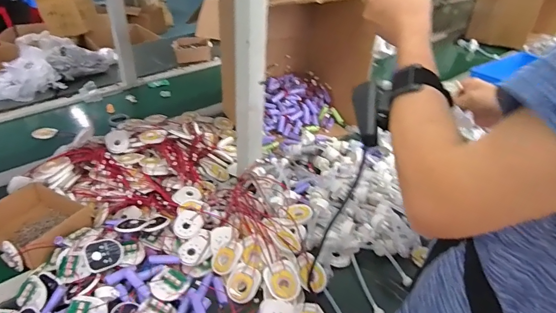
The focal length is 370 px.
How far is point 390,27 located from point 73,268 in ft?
1.824

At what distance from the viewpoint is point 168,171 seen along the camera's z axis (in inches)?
29.19

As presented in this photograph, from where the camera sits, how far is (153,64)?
1789mm

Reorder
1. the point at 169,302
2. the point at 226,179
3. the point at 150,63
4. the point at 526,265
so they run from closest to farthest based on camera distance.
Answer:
the point at 526,265
the point at 169,302
the point at 226,179
the point at 150,63

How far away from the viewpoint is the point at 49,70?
119.9 cm

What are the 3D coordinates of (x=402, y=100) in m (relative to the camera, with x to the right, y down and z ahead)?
(0.117, -0.053, 0.375)

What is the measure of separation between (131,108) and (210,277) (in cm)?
77.7

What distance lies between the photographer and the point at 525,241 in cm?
36.8

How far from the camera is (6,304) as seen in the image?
0.519m

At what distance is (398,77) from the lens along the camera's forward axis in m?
0.394

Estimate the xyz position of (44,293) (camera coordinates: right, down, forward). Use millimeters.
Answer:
(-359, 209, 524)

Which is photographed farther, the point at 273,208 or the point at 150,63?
the point at 150,63

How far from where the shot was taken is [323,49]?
3.725 ft

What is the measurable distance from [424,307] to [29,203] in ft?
2.399

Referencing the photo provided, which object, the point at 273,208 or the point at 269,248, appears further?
the point at 273,208

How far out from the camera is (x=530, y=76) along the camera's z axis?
9.71 inches

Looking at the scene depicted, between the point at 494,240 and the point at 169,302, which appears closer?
the point at 494,240

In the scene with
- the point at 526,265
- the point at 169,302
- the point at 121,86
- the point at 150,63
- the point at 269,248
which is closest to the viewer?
the point at 526,265

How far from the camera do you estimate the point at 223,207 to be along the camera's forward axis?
2.266 ft

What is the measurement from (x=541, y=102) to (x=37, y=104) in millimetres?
1282

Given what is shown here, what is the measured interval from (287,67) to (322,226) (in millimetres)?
565

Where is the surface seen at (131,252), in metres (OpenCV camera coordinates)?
(-0.240, 0.158, 0.577)

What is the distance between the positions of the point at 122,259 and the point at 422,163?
464 millimetres
